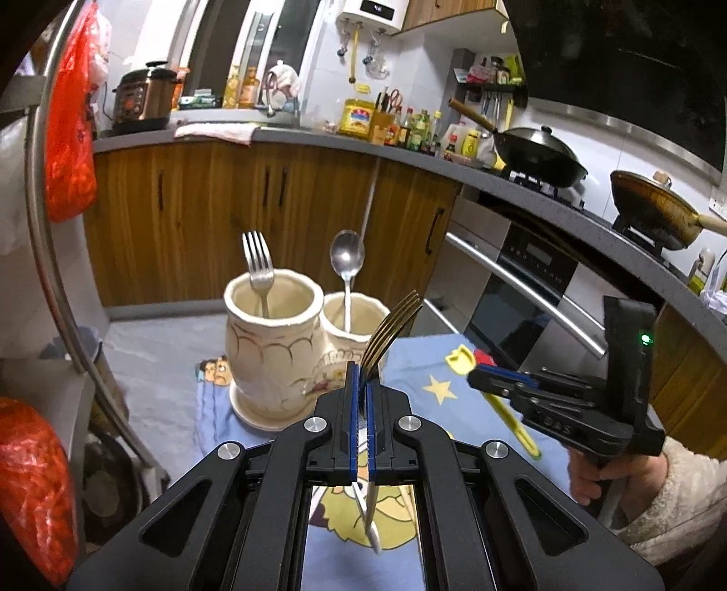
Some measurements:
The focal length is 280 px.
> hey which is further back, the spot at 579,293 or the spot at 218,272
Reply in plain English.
The spot at 218,272.
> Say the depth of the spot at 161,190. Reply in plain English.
Somewhere near 73.8 cm.
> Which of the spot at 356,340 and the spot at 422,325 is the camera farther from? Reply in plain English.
The spot at 422,325 is further away.
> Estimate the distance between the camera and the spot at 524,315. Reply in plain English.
It's about 55.3 cm away.
